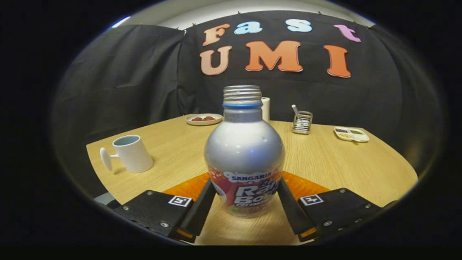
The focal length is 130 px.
From this photo, how wide is the silver bottle at 243,153? Measure in mm. 61 mm
Let me check the distance from the divided white dish at 351,133 to the orange coaster at 183,189. Measure in mm. 631 mm
please estimate depth for the silver bottle at 243,153
Measure in mm. 85 mm
Judging from the image, how far is the white cup at 133,153 from the silver bottle at 243,153? Measure in mm. 287 mm
For the wooden table at 337,165 and the divided white dish at 351,133, which is farther from the camera? the divided white dish
